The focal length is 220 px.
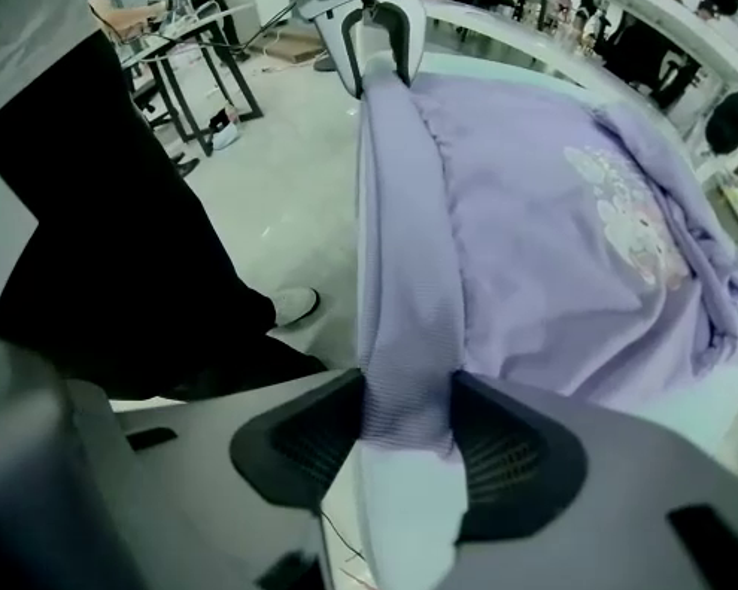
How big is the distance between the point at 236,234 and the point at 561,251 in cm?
110.3

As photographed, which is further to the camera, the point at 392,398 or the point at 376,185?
the point at 376,185

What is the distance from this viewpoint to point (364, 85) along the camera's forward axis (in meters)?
0.168

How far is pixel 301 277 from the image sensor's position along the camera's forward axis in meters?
0.817

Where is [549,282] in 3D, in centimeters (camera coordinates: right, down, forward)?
(11.4, -0.5, 11.6)

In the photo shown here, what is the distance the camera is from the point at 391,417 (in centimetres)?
9.2

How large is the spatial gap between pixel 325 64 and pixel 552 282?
2.499 m

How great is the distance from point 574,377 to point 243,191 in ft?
4.258

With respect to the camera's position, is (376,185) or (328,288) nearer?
(376,185)

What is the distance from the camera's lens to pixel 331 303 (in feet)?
2.533

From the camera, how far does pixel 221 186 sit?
40.80 inches

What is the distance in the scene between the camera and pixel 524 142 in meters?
0.151

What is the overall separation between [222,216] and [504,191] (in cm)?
119.2

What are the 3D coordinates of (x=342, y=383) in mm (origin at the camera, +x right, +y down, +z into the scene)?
(-11, 34, 86)

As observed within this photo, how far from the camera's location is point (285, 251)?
0.861m

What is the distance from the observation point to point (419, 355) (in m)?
0.101

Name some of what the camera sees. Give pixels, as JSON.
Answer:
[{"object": "metal-framed workbench", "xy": [187, 35]}]

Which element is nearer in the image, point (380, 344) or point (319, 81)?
point (380, 344)
